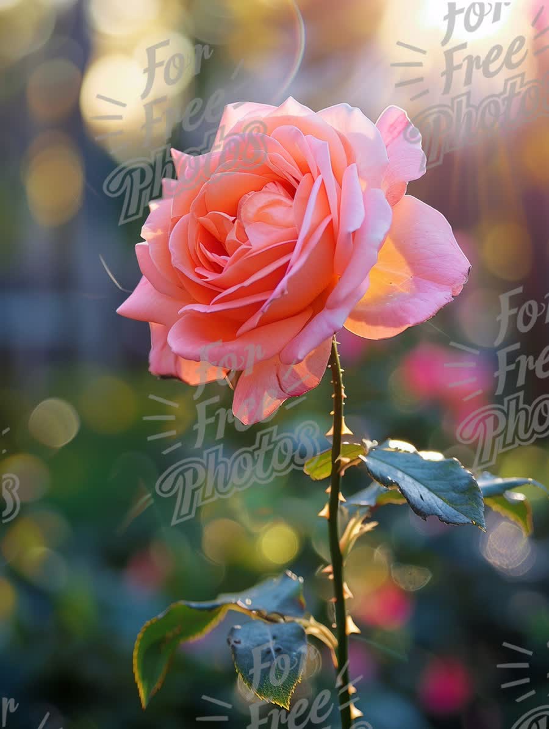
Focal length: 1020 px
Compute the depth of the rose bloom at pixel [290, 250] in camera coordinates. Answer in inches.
~11.7 in
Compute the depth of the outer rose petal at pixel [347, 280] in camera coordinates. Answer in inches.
~11.3 in
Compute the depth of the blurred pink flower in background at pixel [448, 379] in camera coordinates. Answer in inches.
~29.5 in
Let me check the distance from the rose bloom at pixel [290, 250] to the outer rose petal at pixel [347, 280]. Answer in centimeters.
~2.1 cm
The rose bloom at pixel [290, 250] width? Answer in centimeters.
~10.1 cm
